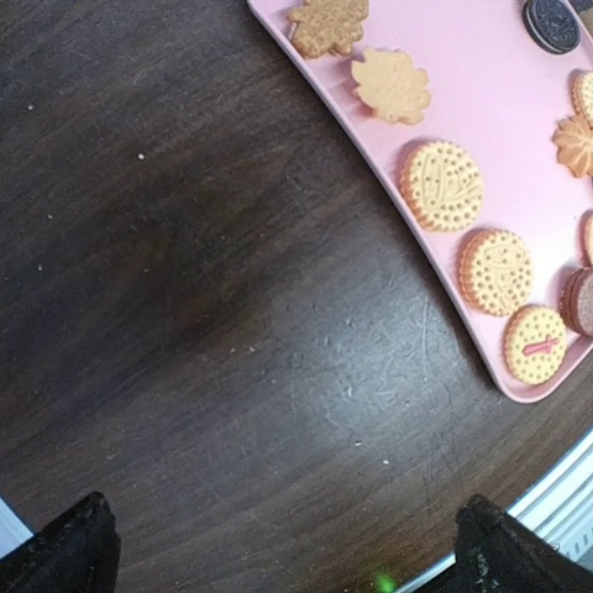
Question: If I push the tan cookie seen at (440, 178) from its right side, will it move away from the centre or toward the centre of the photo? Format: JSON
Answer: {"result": "toward the centre"}

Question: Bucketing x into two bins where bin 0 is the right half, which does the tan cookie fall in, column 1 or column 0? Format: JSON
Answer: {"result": "column 0"}

